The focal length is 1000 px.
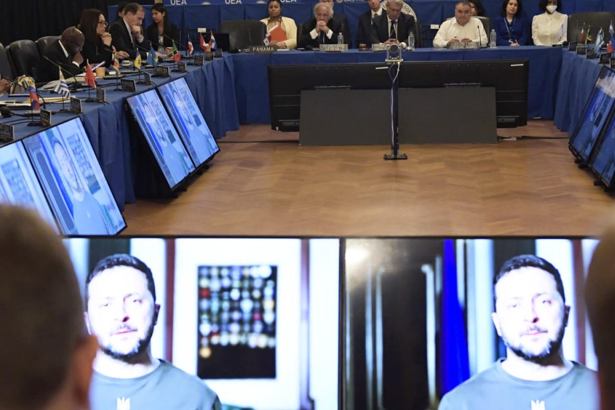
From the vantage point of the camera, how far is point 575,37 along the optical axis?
9.77 meters

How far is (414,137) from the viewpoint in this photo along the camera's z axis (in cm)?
783

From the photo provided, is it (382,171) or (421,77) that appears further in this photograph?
(421,77)

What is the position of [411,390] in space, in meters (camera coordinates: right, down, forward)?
(0.16, 0.28, 1.52)

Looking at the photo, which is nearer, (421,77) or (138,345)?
(138,345)

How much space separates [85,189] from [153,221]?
3.39 ft

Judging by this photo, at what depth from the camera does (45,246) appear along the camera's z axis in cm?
73

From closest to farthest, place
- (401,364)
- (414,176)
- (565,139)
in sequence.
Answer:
(401,364)
(414,176)
(565,139)

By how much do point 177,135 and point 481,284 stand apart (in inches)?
207

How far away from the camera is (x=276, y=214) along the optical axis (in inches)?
226

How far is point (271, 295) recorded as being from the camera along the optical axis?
1580 mm

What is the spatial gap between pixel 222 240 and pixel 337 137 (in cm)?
643

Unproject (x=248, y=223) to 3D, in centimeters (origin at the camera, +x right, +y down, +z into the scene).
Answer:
(-32, 10, 556)

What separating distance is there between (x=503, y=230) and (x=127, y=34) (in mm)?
4996

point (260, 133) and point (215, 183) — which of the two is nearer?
point (215, 183)

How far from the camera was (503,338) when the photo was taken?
1528 mm

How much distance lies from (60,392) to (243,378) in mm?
831

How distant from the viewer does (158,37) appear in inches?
400

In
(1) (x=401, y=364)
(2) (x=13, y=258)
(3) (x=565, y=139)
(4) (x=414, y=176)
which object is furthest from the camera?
(3) (x=565, y=139)

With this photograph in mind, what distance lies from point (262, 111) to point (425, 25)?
270 cm

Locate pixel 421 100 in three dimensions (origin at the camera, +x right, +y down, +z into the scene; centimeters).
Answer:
(91, -83, 794)

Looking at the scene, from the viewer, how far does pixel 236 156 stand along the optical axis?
7.70 metres

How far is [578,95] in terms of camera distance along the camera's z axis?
793 centimetres
